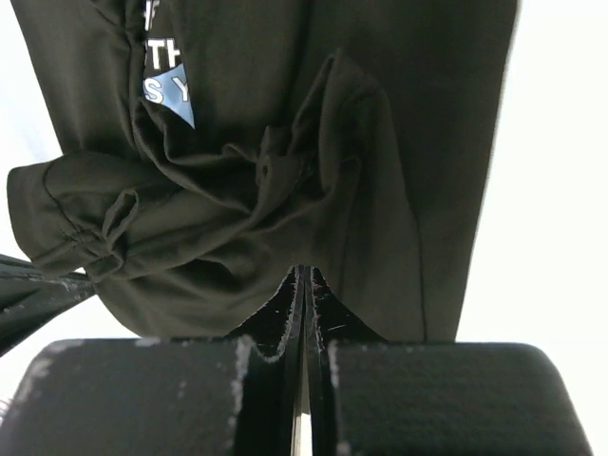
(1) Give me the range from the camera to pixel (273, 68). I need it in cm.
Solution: I'd say 14.5cm.
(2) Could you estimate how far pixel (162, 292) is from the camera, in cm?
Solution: Somewhere near 21.1cm.
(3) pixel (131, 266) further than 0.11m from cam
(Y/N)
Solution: Y.
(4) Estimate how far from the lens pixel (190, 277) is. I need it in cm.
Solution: It's about 19.1cm away.
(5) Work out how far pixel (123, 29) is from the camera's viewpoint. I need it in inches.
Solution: Maybe 6.7in.
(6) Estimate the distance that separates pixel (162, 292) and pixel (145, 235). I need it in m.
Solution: Roughly 0.037m in a straight line.
